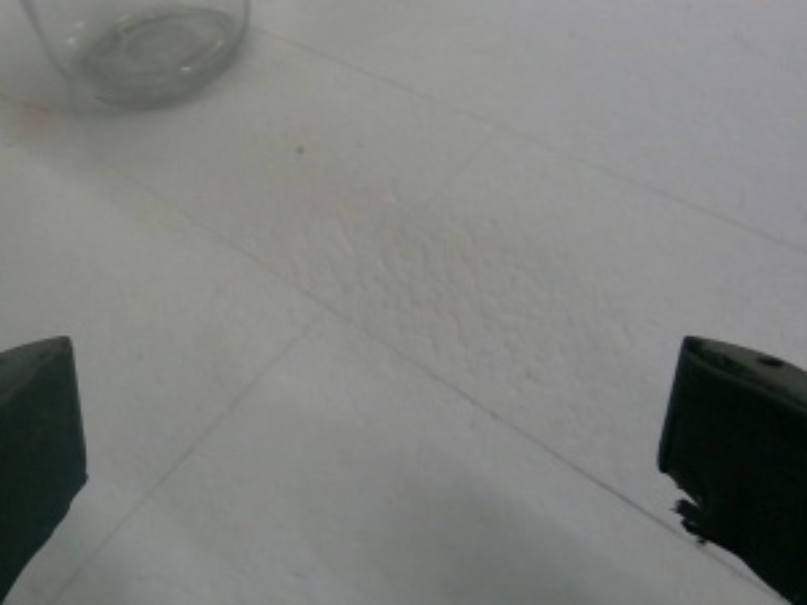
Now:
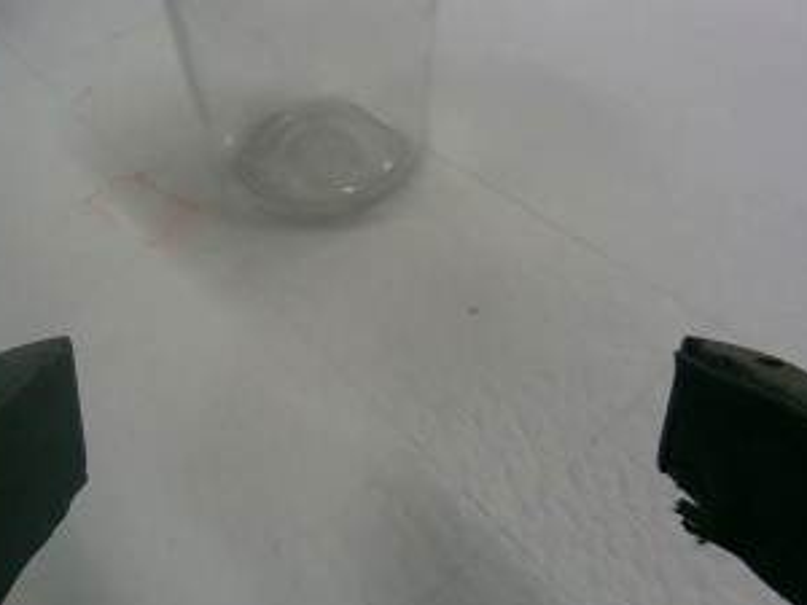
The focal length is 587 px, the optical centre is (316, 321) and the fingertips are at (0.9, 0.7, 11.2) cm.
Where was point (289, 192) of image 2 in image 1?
[132, 80]
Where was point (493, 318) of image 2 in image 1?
[317, 153]
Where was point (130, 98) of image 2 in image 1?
out of view
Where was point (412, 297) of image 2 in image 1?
[248, 149]
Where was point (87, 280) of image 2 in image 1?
out of view
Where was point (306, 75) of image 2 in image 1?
out of view
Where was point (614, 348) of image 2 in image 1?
[420, 160]
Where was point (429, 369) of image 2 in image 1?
[264, 202]
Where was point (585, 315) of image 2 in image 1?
[395, 139]
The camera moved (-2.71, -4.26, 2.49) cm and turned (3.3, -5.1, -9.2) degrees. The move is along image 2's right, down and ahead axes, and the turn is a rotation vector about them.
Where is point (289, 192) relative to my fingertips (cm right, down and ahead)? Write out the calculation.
In image 1: (132, 80)
Lens distortion: small
Without the rotation = (132, 80) rotated by (-3.3, 5.1, 9.2) degrees = (227, 102)
Disparity in y = 102 - 192 = -90 px
Pixels from centre = 102 - 321 = -219 px
Depth = (focal length · move down - pixels from centre · move ahead) / disparity = (587 · (-4.26) - (-219) · 2.49) / (-90) = (-2500.62 - (-545.31)) / (-90) = -1955.31 / (-90) = 21.7 cm
Right of the camera = (x - centre x) · depth / focal length = (289 - 316) · 21.7 / 587 = -1.0 cm
Down from the camera = (y - centre y) · depth / focal length = (192 - 321) · 21.7 / 587 = -4.8 cm
From the fingertips = (right, down, depth) - fingertips = (-1.0, -4.8, 21.7) - (0.9, 0.7, 11.2) = (-1.9, -5.5, 10.5) cm
Between the fingers? no
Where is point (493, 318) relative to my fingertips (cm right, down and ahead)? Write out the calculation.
In image 1: (317, 153)
Lens distortion: small
Without the rotation = (317, 153) rotated by (-3.3, 5.1, 9.2) degrees = (393, 194)
Disparity in y = 194 - 318 = -124 px
Pixels from centre = 194 - 321 = -127 px
Depth = (focal length · move down - pixels from centre · move ahead) / disparity = (587 · (-4.26) - (-127) · 2.49) / (-124) = (-2500.62 - (-316.23)) / (-124) = -2184.39 / (-124) = 17.6 cm
Right of the camera = (x - centre x) · depth / focal length = (493 - 316) · 17.6 / 587 = 5.3 cm
Down from the camera = (y - centre y) · depth / focal length = (318 - 321) · 17.6 / 587 = -0.1 cm
From the fingertips = (right, down, depth) - fingertips = (5.3, -0.1, 17.6) - (0.9, 0.7, 11.2) = (4.4, -0.8, 6.4) cm
Between the fingers? no
